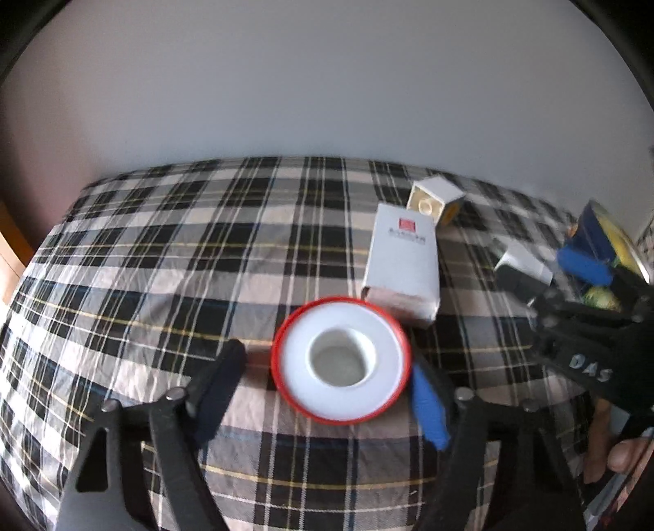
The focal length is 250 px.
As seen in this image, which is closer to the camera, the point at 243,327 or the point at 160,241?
the point at 243,327

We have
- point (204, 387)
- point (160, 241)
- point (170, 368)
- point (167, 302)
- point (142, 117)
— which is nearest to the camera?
point (204, 387)

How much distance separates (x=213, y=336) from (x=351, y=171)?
0.20 meters

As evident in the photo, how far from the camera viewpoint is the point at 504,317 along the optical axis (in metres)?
0.14

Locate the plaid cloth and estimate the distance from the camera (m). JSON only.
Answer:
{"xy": [164, 266], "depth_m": 0.152}

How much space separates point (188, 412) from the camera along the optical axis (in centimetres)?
6.3

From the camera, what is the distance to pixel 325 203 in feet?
0.65

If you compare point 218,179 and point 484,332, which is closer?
point 484,332

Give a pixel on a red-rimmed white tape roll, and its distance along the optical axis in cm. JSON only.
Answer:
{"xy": [341, 362], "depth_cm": 10.9}

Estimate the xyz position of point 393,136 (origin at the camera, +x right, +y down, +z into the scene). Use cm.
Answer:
(8.2, -15.7, 23.4)

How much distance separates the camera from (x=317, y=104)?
8.32 inches

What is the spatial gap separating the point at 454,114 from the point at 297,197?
20.1 centimetres

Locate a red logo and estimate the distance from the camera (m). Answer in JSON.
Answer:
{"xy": [406, 224], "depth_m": 0.146}

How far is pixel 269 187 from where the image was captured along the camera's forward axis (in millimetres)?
211

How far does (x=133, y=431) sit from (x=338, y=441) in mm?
84

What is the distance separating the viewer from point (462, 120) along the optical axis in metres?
0.20

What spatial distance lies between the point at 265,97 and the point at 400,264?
0.22m

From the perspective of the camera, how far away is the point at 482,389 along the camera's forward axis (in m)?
0.11

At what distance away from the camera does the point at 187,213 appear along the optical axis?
0.617ft

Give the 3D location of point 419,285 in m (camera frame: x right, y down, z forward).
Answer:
(0.049, 0.003, 0.117)
